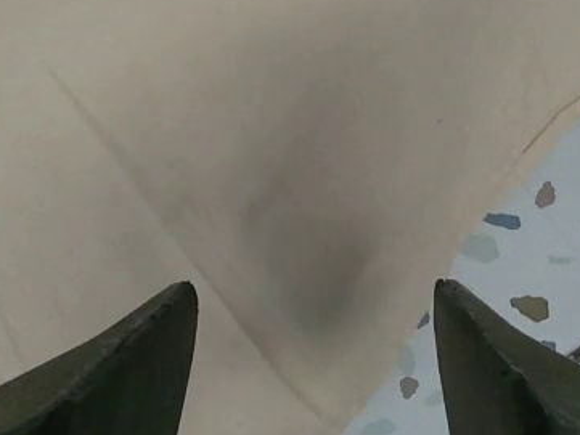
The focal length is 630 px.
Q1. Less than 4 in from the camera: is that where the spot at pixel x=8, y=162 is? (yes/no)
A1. No.

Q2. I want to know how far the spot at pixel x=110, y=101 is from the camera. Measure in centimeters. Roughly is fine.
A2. 18 cm.

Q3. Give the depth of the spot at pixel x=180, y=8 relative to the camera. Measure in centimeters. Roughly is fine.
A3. 17 cm.

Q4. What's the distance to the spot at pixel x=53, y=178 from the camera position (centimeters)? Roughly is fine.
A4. 19 cm.

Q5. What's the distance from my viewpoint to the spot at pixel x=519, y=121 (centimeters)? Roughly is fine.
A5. 23 cm.

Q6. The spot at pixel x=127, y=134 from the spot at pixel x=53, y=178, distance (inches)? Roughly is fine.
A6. 1 in.

